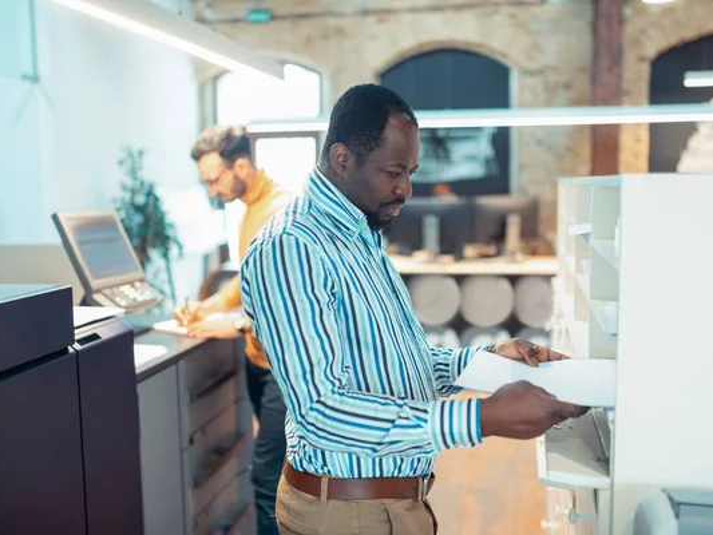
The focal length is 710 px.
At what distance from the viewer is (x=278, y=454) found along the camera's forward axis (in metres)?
2.37

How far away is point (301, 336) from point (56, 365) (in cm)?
50

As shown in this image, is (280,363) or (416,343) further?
(416,343)

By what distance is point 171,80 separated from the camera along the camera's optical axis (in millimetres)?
6148

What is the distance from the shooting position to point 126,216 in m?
4.97

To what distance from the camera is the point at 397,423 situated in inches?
46.2

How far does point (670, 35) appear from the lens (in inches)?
228

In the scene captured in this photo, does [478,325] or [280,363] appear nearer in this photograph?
[280,363]

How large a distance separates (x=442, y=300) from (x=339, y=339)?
426 centimetres

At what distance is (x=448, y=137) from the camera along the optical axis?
20.6 feet

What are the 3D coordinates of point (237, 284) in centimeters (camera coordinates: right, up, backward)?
(-45, -6, -271)

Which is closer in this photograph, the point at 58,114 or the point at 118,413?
the point at 118,413

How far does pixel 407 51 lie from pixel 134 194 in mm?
2773

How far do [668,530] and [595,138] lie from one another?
5155 mm

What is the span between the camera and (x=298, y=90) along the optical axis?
6.65m

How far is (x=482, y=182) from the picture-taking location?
6345 millimetres

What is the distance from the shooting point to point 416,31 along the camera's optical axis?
624cm

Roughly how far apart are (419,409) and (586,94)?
5477 mm

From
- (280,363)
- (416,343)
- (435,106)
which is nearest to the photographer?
(280,363)

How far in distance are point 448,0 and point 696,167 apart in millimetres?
2536

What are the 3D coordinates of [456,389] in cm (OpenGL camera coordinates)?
(23, -28, -164)

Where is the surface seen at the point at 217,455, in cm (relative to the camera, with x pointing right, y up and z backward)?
(-53, -71, -271)

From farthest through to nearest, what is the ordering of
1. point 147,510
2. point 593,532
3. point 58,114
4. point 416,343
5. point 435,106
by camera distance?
point 435,106
point 58,114
point 147,510
point 593,532
point 416,343
